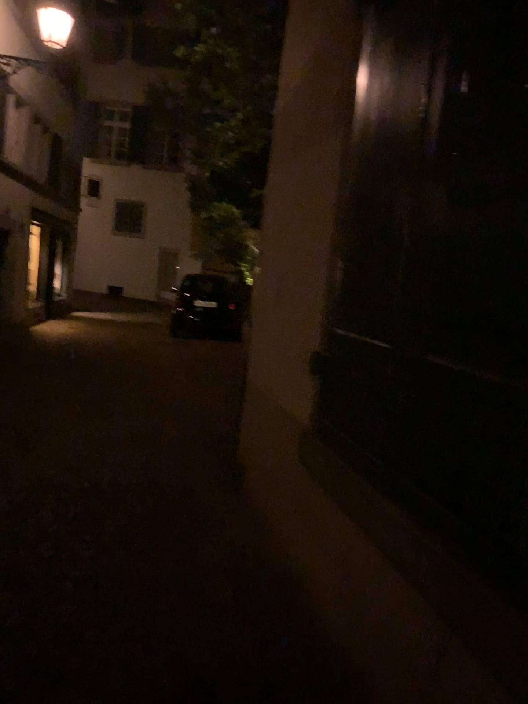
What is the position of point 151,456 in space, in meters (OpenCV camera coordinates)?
(-0.92, 0.93, 4.82)

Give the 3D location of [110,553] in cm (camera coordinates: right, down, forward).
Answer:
(-82, 112, 314)

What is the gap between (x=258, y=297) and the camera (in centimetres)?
343

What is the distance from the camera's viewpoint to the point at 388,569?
6.06 ft

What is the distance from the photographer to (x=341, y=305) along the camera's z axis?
8.09ft

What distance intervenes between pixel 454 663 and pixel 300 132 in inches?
98.9

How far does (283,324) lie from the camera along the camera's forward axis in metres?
3.13

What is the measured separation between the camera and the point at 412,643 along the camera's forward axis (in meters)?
1.64

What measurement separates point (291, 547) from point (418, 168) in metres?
1.79

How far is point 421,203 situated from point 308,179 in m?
1.25

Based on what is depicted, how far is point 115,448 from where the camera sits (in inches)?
193

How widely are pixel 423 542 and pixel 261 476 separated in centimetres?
170

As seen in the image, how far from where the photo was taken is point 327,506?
2.33m

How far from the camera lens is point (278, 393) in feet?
10.0

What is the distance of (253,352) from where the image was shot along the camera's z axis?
11.2 feet

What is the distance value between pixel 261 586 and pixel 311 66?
2.62m

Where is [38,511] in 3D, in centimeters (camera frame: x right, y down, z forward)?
(-137, 102, 357)
